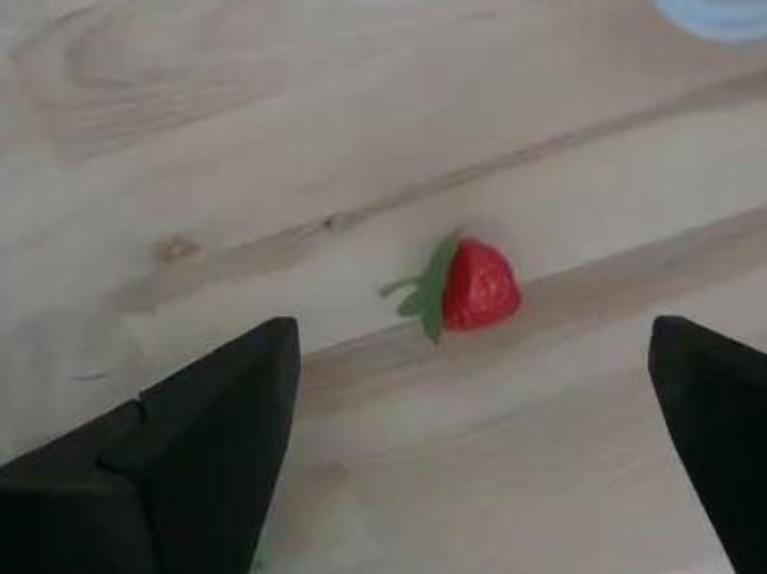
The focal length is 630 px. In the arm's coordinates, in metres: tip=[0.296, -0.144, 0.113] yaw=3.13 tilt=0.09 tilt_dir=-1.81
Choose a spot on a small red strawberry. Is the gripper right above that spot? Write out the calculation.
Small red strawberry: pixel (463, 299)
Spot straight below the gripper: (445, 206)
Error right in the image ≈ 0.005 m
Error up in the image ≈ -0.027 m
Image right, in the arm's axes = (cos(yaw), sin(yaw)) = (cos(3.13), sin(3.13)) = (-1.000, 0.012)
Image up, in the arm's axes = (-sin(yaw), cos(yaw)) = (-0.012, -1.000)
Move = error right × image right + error up × image up = 0.005 × (-1.000, 0.012) + (-0.027) × (-0.012, -1.000) = (-0.005, 0.027) m
Target = tip + move = (0.296, -0.144) + (-0.005, 0.027) = (0.291, -0.117) m
Distance to move = √((-0.005)² + 0.027²) = 0.027 m
Lined up (within 0.02 m)? 0.027 ≥ 0.02, so no
